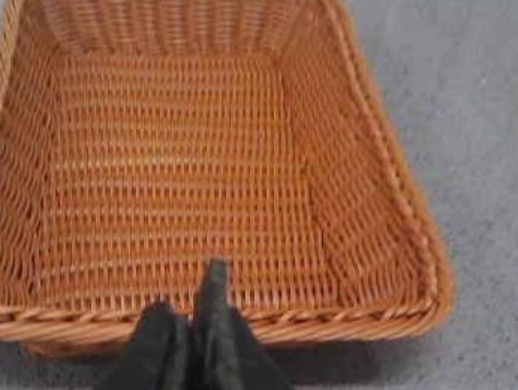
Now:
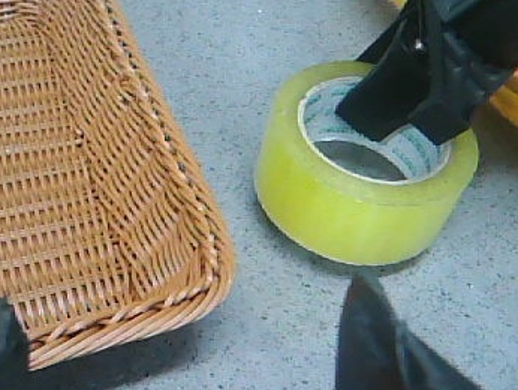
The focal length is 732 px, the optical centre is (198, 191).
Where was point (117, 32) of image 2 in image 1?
[357, 76]
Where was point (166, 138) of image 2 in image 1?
[396, 174]
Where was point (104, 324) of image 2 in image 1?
[326, 319]
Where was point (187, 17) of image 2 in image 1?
[411, 76]
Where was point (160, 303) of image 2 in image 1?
[379, 314]
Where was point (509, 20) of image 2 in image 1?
out of view
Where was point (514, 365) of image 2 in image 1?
out of view
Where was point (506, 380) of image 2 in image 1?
out of view
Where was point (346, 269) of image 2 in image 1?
out of view
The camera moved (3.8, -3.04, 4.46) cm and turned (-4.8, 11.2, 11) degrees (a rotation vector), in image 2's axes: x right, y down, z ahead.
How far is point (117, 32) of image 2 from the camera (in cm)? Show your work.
In image 1: (357, 76)
Lens distortion: small
With the camera's turn undone = (357, 76) rotated by (4.8, -11.2, -11) degrees = (183, 1)
Disparity in x = 183 - 117 = 66 px
Pixels from centre = 183 - 198 = -15 px
Depth = (focal length * move right - pixels from centre * move ahead) / disparity = (732 * 3.8 - (-15) * 4.46) / 66 = (2781.6 - (-66.9)) / 66 = 2848.5 / 66 = 43.2 cm
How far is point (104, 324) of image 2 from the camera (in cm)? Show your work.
In image 1: (326, 319)
Lens distortion: small
With the camera's turn undone = (326, 319) rotated by (4.8, -11.2, -11) degrees = (197, 243)
Disparity in x = 197 - 104 = 93 px
Pixels from centre = 197 - 198 = -1 px
Depth = (focal length * move right - pixels from centre * move ahead) / disparity = (732 * 3.8 - (-1) * 4.46) / 93 = (2781.6 - (-4.46)) / 93 = 2786.06 / 93 = 30.0 cm
